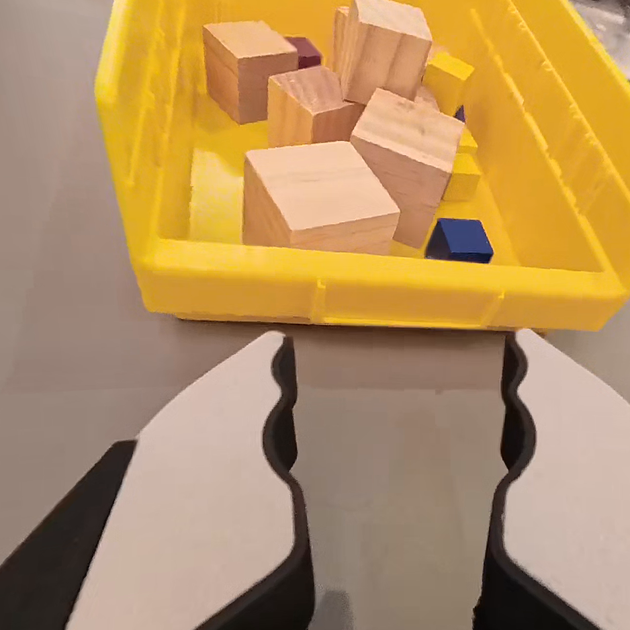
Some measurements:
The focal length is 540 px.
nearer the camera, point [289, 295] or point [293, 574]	point [293, 574]
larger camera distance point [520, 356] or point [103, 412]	point [103, 412]
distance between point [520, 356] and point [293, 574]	6.6 cm
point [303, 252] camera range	21.5 cm
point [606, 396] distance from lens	9.3 cm
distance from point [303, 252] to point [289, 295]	1.7 cm
